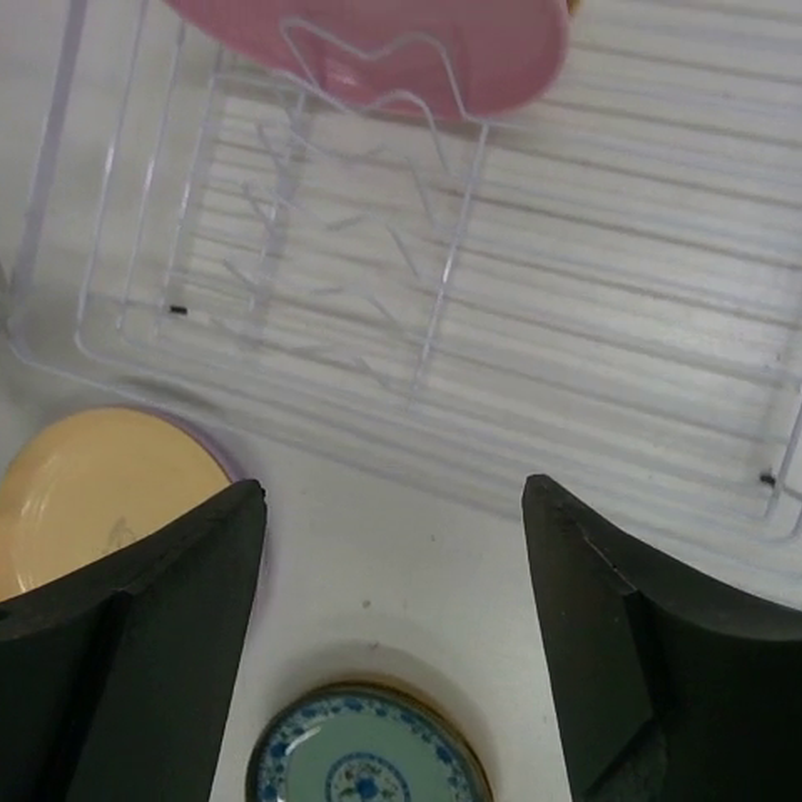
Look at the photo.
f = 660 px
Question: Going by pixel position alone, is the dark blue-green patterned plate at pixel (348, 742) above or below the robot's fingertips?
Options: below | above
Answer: below

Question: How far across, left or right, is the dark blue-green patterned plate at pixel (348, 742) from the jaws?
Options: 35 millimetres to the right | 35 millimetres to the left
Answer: 35 millimetres to the left

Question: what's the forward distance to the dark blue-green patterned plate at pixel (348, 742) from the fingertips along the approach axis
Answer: 17 millimetres

